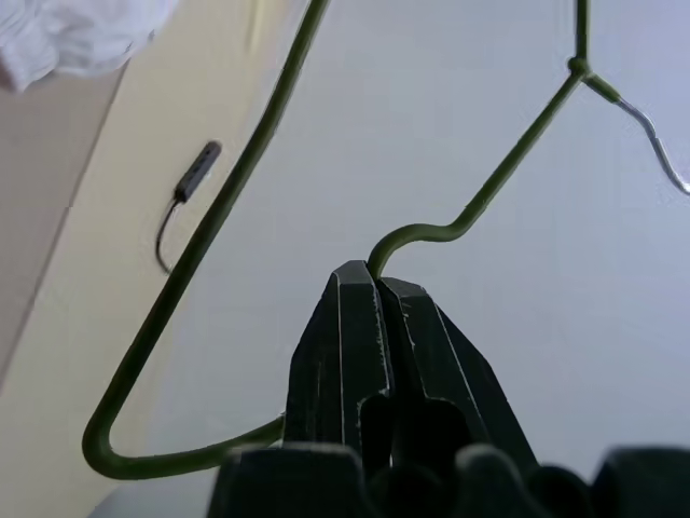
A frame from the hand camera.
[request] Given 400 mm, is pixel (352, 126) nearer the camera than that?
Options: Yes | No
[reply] No
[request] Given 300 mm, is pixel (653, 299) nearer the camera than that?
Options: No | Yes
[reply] No
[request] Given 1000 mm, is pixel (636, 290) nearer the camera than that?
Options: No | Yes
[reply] Yes
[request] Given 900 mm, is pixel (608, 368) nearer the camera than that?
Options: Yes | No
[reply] Yes
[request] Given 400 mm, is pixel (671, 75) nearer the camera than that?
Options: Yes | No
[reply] No
